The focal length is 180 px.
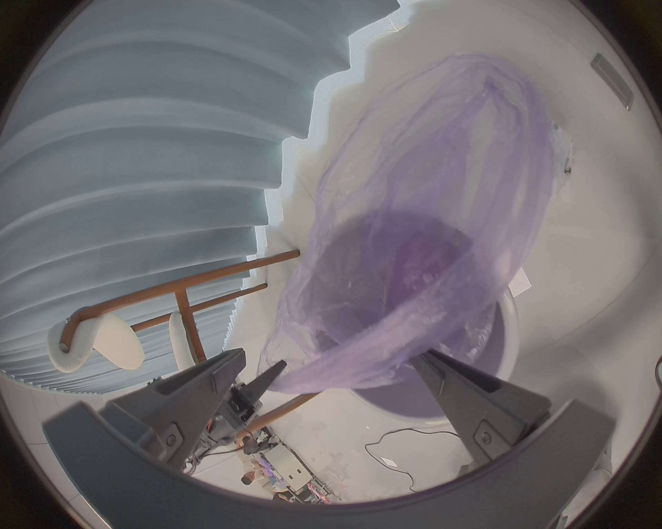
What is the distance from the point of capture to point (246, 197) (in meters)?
0.590

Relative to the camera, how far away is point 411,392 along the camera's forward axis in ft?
0.562

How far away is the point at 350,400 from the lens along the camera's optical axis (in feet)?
1.960

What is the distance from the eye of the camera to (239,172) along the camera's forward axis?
0.439 m

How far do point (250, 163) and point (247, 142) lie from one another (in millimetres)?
65

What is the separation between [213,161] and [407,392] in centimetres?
61.8

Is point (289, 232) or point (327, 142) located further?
point (289, 232)

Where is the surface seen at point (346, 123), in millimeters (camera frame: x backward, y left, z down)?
(-382, -41, -364)

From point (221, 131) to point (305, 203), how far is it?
32.6cm

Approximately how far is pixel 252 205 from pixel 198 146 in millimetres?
292

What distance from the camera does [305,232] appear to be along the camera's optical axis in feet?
1.880

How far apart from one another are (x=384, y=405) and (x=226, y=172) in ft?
1.941

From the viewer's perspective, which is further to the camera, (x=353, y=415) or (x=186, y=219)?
(x=353, y=415)

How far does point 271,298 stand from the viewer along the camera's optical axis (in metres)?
0.845

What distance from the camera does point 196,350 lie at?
14.98 inches

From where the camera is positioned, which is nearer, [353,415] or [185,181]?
[185,181]

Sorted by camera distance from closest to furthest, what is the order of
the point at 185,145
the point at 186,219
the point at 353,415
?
the point at 185,145
the point at 186,219
the point at 353,415

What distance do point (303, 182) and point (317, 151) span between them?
103 mm

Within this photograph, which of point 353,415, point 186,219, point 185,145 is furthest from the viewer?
point 353,415

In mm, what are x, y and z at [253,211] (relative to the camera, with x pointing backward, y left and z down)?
(-621, 288, -201)

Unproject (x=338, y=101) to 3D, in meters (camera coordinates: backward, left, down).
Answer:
(-0.379, -0.021, -0.445)

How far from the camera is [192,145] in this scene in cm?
32.5

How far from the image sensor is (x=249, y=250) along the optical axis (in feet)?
2.532
